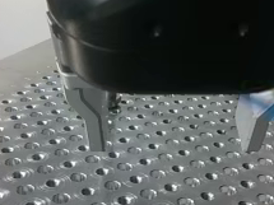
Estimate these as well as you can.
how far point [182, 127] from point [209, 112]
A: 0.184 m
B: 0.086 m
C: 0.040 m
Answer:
C
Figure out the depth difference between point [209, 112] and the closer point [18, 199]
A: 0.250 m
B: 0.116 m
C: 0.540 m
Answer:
B
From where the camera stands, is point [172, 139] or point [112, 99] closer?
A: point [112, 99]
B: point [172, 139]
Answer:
B
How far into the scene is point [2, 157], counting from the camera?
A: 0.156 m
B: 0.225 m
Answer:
B
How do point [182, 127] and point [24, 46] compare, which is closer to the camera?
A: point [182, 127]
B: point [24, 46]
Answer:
A
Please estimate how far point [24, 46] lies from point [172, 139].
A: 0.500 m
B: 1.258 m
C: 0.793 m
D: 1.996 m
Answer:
B
